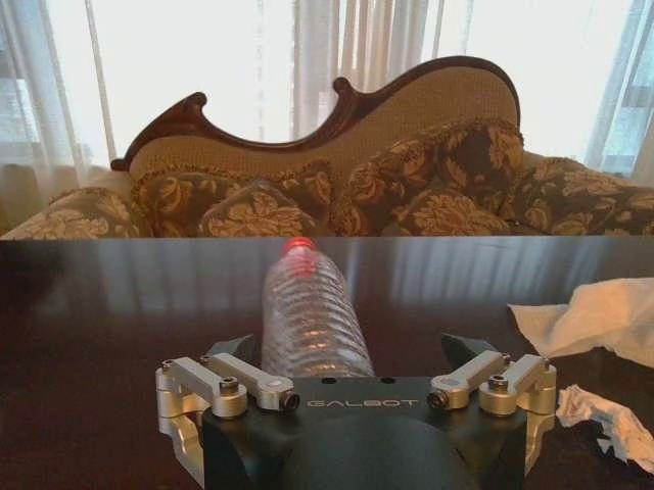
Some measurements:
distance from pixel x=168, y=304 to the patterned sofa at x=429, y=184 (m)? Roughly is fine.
~1.26 metres

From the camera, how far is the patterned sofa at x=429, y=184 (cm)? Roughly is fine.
~147 centimetres

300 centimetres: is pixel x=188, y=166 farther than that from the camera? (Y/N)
N

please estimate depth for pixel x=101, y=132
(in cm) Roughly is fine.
~203 centimetres

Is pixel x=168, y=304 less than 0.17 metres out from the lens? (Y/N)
N

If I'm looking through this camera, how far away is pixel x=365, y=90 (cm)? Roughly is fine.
~217 centimetres

